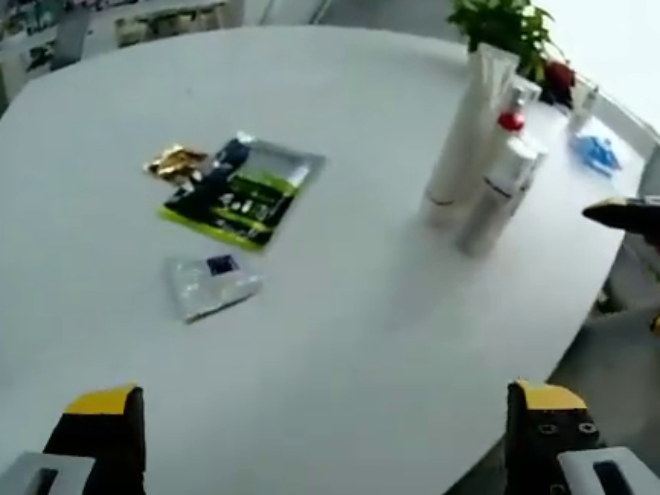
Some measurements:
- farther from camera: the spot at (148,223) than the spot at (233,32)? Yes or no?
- no
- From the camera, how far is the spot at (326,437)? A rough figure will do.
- approximately 0.18 metres
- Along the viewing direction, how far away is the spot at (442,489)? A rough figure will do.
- approximately 0.16 metres
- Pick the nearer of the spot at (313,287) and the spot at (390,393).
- the spot at (390,393)
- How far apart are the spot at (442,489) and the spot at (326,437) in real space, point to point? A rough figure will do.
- approximately 0.09 metres
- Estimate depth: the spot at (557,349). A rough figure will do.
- approximately 0.24 metres
